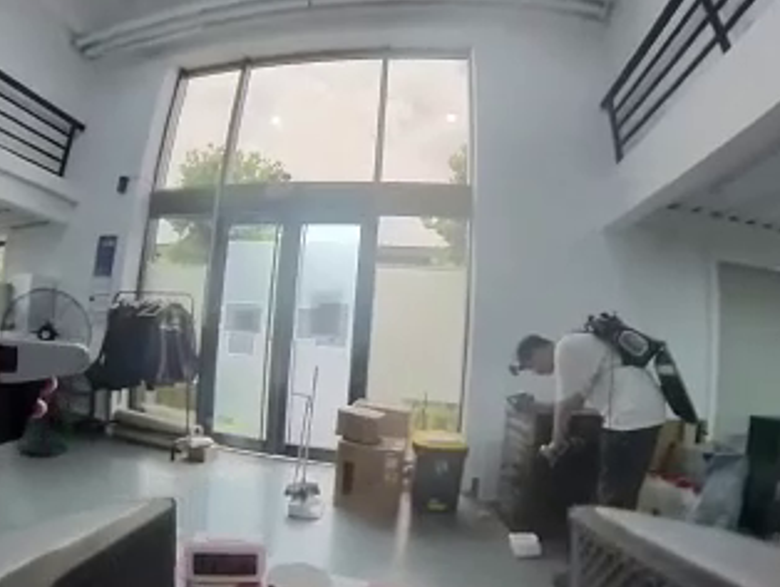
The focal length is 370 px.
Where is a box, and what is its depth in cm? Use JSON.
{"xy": [366, 468], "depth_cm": 251.0}
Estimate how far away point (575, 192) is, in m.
2.943
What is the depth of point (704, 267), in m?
2.688
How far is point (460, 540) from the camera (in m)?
2.058
